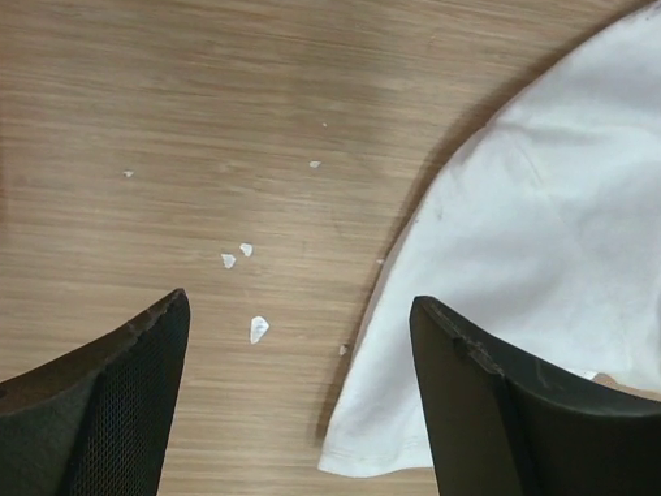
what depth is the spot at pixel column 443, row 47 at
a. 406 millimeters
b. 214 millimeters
b
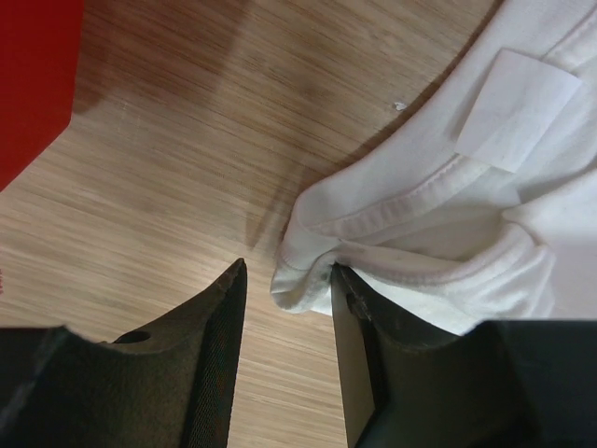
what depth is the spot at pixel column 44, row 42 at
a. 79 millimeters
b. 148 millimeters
a
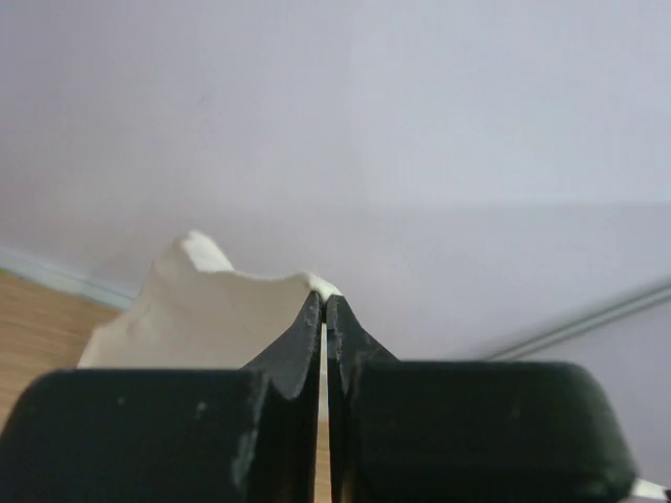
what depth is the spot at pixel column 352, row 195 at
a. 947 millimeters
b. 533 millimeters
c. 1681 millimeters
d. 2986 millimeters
b
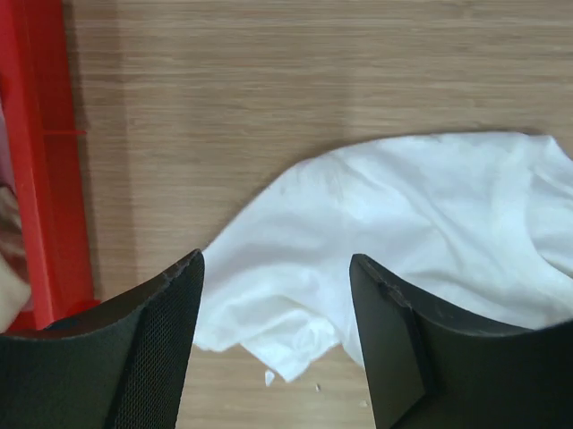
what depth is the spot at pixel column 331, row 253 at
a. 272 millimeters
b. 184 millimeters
a
